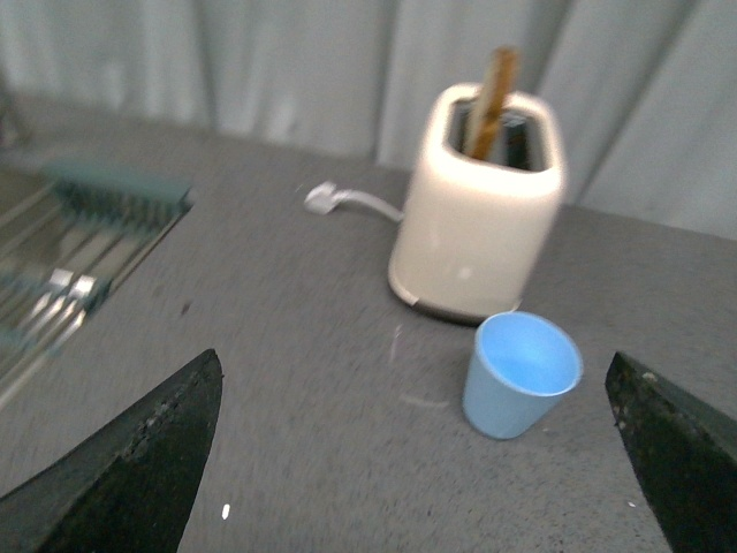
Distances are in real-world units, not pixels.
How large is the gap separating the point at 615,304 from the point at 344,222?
331mm

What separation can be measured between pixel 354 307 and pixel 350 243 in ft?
0.345

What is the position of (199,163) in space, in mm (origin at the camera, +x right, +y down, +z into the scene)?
(-241, -173, 658)

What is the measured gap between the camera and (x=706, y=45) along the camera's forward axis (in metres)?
0.501

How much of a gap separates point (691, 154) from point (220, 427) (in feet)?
2.102

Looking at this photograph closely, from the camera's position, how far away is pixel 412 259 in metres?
0.434

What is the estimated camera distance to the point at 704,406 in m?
0.081

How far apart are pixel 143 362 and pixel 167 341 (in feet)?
0.091

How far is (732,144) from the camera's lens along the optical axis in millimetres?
567

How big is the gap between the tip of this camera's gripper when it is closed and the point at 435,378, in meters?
0.325

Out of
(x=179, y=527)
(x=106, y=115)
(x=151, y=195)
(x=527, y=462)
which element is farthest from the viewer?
(x=106, y=115)

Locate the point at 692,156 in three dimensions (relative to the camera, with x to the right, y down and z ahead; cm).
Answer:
(41.8, -16.4, 58.6)

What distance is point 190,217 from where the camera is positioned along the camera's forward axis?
1.846 feet

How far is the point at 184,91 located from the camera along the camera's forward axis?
703 millimetres

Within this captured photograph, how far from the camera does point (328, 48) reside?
62.2cm

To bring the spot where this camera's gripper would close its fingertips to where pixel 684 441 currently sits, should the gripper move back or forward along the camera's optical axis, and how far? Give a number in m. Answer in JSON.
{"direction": "back", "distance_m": 0.024}

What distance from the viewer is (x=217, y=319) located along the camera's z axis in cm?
43.9

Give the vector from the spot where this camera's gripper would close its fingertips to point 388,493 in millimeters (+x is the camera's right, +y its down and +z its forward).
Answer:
(5, 136, 234)

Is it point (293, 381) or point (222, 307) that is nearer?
point (293, 381)

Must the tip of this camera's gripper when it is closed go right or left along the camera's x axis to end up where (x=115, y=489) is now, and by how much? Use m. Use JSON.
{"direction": "left", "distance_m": 0.047}

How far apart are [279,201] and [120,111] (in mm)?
381

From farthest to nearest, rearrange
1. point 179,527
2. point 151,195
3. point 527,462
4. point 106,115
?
point 106,115 → point 151,195 → point 527,462 → point 179,527

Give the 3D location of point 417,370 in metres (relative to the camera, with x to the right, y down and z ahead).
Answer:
(0.045, 0.079, 0.420)

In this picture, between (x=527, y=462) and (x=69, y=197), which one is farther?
(x=69, y=197)

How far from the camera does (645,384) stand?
8.8 cm

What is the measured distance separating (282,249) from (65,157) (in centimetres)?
37.4

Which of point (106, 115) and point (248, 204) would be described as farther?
point (106, 115)
